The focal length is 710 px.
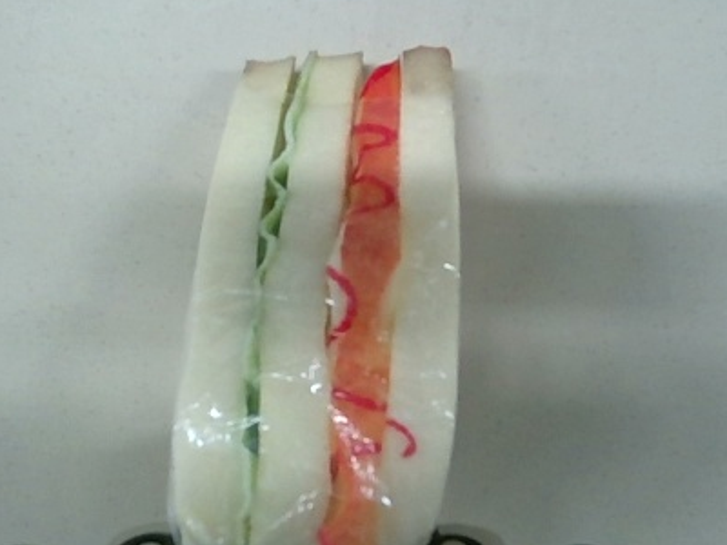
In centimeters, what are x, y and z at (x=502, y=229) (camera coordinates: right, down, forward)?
(3.5, -1.1, 17.9)

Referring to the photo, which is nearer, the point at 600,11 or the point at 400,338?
the point at 400,338

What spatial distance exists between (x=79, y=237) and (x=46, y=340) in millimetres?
30

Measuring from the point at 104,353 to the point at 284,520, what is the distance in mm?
99

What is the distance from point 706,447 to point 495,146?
0.336 feet

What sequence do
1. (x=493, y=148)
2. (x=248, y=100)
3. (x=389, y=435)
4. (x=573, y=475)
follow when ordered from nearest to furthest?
1. (x=389, y=435)
2. (x=248, y=100)
3. (x=493, y=148)
4. (x=573, y=475)

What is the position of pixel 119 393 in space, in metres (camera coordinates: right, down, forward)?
(-0.066, 0.033, 0.192)

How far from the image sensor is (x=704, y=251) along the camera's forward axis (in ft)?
0.59

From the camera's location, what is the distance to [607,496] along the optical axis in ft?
0.65

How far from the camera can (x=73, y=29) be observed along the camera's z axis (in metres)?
0.17

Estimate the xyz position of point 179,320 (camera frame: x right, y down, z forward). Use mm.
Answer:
(-49, 13, 186)

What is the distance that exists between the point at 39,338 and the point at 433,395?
12.1cm

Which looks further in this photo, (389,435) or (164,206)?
(164,206)

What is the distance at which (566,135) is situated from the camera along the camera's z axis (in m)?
0.17

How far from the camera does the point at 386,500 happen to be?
0.364 ft

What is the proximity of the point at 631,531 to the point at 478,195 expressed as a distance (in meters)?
0.11

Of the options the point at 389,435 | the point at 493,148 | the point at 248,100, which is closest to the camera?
the point at 389,435

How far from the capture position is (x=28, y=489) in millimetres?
199

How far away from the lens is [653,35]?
16.7 cm

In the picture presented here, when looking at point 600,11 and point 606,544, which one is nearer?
point 600,11

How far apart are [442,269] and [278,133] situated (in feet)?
0.15

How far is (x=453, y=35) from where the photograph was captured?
0.17 metres

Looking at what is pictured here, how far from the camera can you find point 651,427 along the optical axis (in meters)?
0.19
